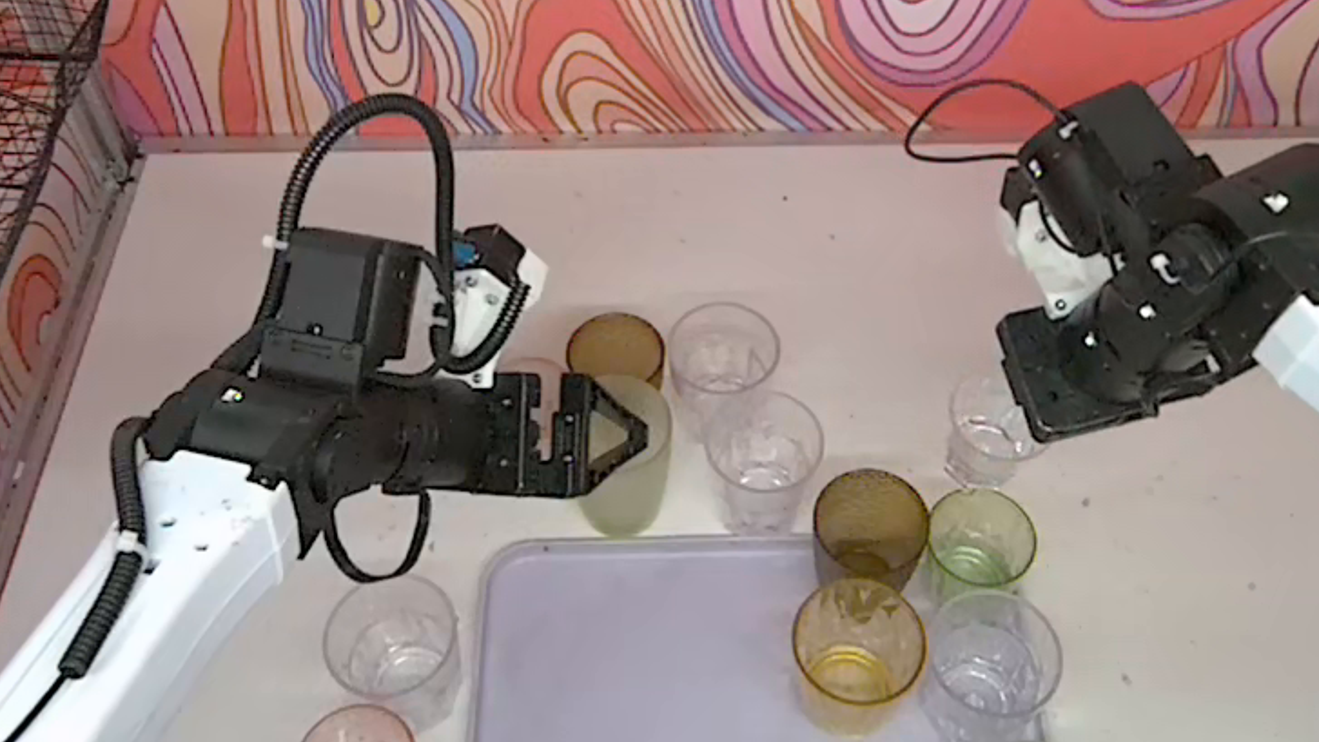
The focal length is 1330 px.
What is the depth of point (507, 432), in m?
0.704
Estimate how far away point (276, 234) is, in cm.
63.6
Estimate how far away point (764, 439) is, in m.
0.990
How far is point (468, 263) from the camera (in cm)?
73.6
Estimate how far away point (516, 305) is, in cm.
68.4
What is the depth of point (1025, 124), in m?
1.259
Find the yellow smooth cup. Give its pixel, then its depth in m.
(857, 646), 0.916 m
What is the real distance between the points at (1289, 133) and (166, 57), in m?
1.048
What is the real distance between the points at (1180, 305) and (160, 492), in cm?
42.3
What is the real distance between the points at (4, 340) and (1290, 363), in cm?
97.5
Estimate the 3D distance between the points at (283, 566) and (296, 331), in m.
0.121
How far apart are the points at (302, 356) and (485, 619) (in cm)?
36.4
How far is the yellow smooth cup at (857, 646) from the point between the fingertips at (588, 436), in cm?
26.2
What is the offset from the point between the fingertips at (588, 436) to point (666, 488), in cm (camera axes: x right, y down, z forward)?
4.4, 6.0, 17.2
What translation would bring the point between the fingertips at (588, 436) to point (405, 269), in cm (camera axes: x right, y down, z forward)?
-7.9, -10.1, -14.6
